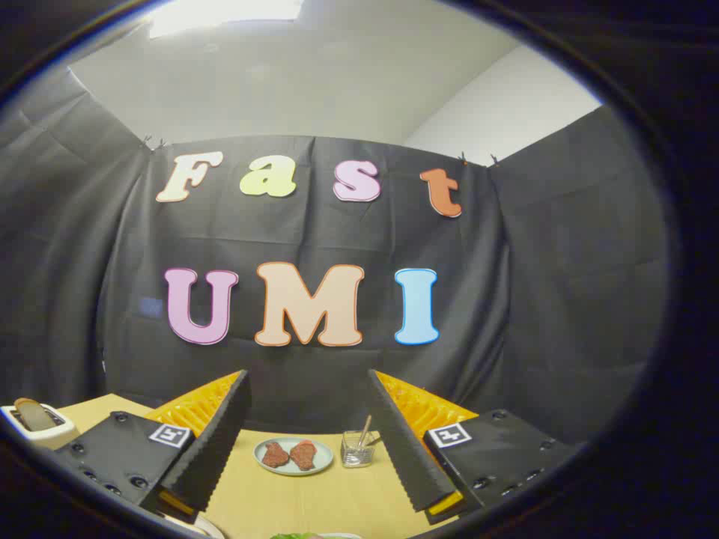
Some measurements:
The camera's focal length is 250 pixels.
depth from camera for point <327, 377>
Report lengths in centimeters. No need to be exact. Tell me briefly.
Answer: 75 centimeters, roughly.
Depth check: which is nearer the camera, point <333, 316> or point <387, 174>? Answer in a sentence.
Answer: Point <333, 316> is closer to the camera.
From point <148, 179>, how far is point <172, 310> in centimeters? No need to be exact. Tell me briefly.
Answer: 75 centimeters or so.
